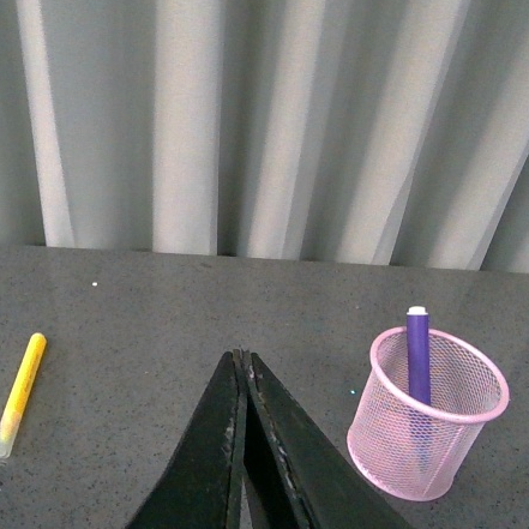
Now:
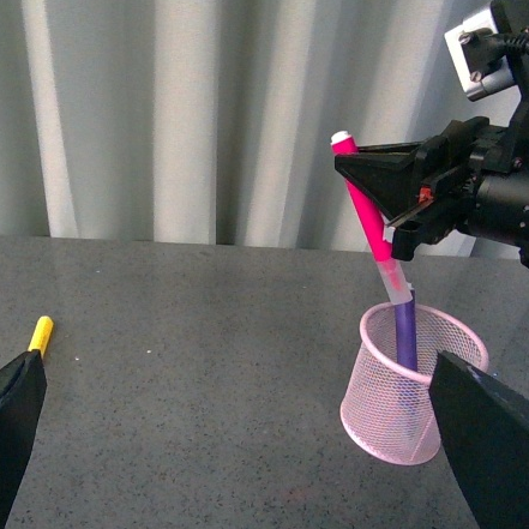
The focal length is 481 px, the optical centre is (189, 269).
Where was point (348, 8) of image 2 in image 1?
[358, 13]
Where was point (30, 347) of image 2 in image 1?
[21, 367]
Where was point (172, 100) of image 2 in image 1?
[172, 106]
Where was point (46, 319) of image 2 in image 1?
[38, 336]
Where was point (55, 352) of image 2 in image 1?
[48, 371]
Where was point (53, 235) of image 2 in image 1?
[48, 244]
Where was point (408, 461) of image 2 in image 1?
[420, 497]
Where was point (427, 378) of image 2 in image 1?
[441, 413]
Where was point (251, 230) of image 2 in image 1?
[253, 241]
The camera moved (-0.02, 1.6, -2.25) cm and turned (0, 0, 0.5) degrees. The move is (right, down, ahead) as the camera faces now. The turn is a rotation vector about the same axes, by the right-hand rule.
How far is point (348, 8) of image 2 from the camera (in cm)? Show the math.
Same point in image 1: (358, 13)
Lens distortion: small
With the camera's turn undone = (358, 13) rotated by (0, 0, -0.5) degrees = (356, 12)
Parallax in x = 356 - 348 = 8 px, too small to triangulate
Estimated depth ~ 52.4 cm
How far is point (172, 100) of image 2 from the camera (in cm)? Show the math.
Same point in image 1: (172, 106)
Lens distortion: small
With the camera's turn undone = (172, 106) rotated by (0, 0, -0.5) degrees = (171, 106)
Parallax in y = 106 - 100 = 6 px, too small to triangulate
Estimated depth ~ 56.2 cm
